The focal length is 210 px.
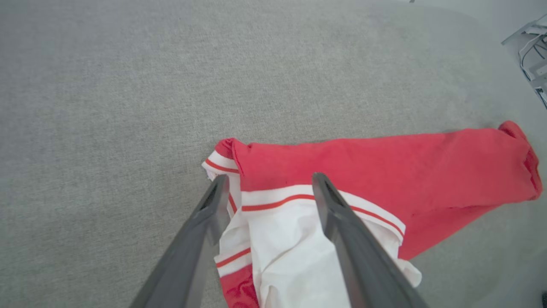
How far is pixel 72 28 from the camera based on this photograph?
21.1 cm

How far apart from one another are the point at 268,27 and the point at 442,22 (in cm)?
37.1

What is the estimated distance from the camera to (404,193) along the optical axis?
208 mm

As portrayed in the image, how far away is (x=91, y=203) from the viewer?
15.9cm

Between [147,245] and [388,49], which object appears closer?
[147,245]

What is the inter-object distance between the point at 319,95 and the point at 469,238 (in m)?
0.254

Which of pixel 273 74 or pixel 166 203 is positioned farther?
pixel 273 74

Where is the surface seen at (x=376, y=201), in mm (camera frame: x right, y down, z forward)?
(98, 52, 199)

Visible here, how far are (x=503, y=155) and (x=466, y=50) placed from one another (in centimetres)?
22.7

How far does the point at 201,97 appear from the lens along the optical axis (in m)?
0.210

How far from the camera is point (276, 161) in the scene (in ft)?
0.596

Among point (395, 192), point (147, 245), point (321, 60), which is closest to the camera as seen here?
point (147, 245)

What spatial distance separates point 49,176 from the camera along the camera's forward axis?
6.23 inches

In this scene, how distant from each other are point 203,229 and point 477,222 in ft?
1.137

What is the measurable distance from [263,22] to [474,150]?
0.307 metres

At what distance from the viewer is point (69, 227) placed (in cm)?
15.0

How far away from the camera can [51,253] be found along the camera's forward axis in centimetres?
14.2

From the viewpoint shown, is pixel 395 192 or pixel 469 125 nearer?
pixel 395 192

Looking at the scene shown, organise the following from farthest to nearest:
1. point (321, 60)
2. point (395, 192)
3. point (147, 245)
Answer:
point (321, 60) → point (395, 192) → point (147, 245)

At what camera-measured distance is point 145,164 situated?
0.178m

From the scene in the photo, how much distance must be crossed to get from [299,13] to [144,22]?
0.197m

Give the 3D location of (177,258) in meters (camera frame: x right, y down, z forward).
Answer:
(-0.028, 0.033, 0.061)

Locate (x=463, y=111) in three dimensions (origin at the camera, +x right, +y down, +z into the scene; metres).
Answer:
(0.277, -0.051, 0.296)
